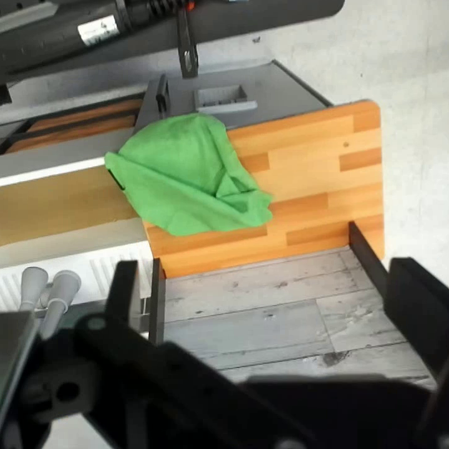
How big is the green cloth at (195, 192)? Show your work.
True span ≈ 20.1 cm
Opposite edges: (151, 124), (220, 230)
Apparent span = √((220 − 151)² + (230 − 124)²) = 126 px
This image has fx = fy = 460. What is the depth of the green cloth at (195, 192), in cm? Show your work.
Depth = focal length × true span / apparent span = 460 × 20.1 / 126 = 73.4 cm
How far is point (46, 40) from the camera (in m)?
0.478
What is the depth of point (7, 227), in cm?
88.9
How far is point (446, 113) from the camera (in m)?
1.243
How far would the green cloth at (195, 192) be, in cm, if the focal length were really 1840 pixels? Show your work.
Depth = focal length × true span / apparent span = 1840 × 20.1 / 126 = 293.5 cm
